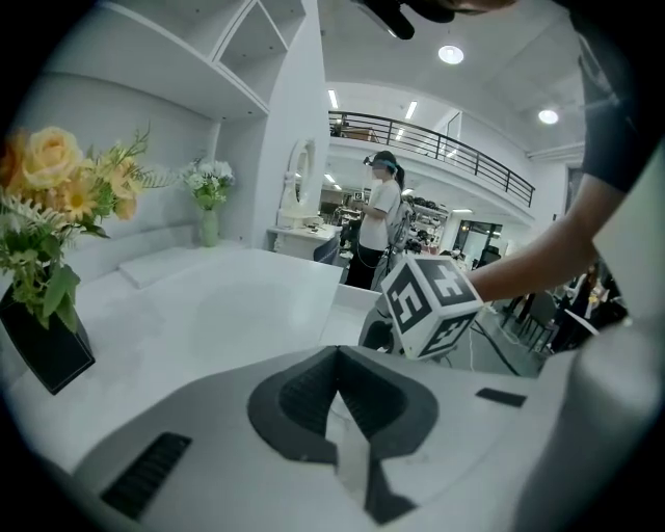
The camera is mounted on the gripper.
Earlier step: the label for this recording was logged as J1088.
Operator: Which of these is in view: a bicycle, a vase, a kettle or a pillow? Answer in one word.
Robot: Vase
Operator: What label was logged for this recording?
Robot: J1088
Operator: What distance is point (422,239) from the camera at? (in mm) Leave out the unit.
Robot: 4032
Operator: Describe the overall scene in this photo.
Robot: A gripper's dark jaws are in the foreground, pointing towards a white surface in a bright indoor space. Flowers in vases stand on the left, and an arm reaches in from the right near a cube with black and white markers. Further back, someone in a white top stands below an upper level with a dark railing.
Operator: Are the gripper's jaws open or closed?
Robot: The jaws are open, with a gap between them.
